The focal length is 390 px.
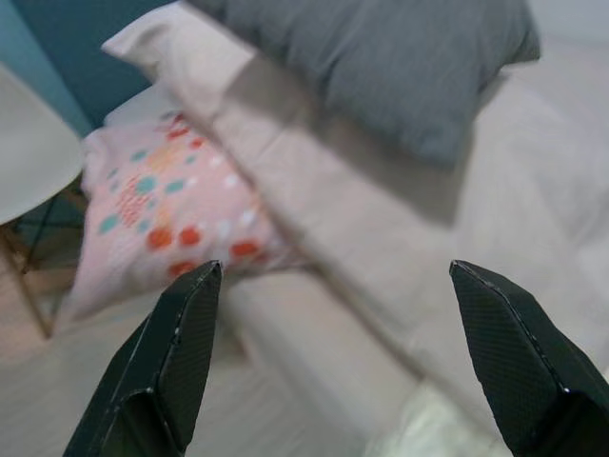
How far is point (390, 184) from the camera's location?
376mm

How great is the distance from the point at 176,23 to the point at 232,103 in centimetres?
17.3

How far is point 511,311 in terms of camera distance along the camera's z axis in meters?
0.08

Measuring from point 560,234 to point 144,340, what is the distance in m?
0.38

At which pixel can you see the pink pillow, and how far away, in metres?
(161, 209), 0.537 metres

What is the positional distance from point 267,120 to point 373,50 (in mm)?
166

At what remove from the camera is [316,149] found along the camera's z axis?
41.3 cm

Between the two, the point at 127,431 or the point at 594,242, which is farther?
the point at 594,242

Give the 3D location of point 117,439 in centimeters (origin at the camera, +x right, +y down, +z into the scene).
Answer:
(-3.0, 3.5, 6.2)

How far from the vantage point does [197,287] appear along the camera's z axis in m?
0.09

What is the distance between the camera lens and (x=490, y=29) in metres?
0.40

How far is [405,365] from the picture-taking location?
401 millimetres

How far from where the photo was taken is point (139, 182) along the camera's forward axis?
570 mm

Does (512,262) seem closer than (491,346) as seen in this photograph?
No

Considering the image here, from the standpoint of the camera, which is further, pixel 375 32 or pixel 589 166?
pixel 589 166

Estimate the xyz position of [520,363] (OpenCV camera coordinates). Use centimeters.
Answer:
(4.4, 2.8, 7.8)

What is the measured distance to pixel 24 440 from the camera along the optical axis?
894mm

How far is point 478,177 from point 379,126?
11.1 cm
